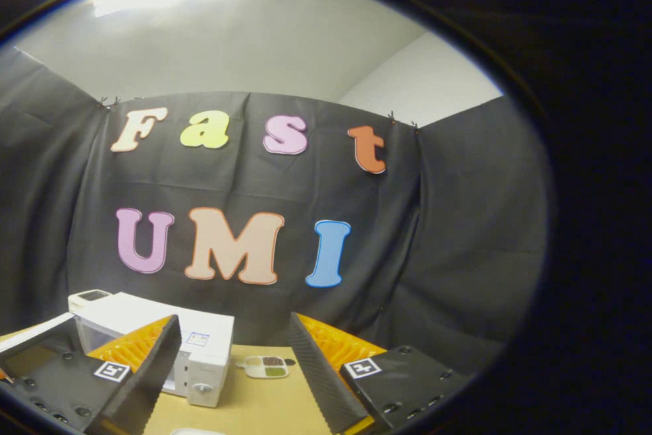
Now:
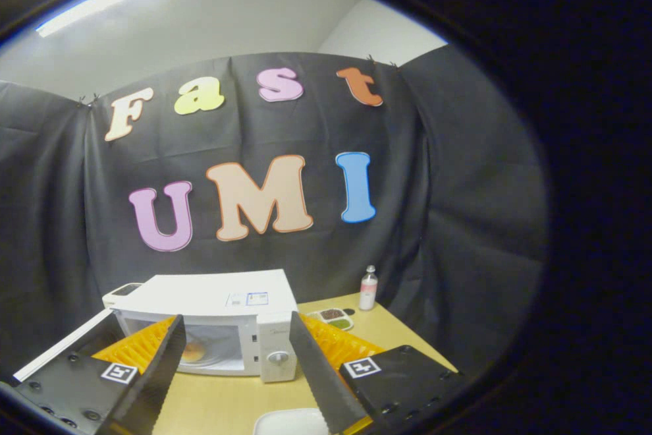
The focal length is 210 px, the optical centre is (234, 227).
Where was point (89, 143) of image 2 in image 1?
[96, 148]
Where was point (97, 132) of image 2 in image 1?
[106, 139]
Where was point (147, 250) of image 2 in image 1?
[120, 265]
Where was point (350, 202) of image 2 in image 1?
[317, 268]
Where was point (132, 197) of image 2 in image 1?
[119, 213]
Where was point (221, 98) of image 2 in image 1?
[225, 138]
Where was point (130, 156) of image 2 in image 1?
[127, 173]
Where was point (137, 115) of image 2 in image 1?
[146, 134]
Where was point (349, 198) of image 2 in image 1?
[318, 264]
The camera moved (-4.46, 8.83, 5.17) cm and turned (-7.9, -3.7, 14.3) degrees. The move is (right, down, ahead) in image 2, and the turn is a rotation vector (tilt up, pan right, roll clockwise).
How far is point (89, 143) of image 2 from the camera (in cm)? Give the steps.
Match in image 1: (96, 148)
Lens distortion: too large to triangulate
Depth: about 81.5 cm
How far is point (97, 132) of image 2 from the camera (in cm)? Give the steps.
Match in image 1: (106, 139)
Lens distortion: too large to triangulate
Depth: about 80.7 cm
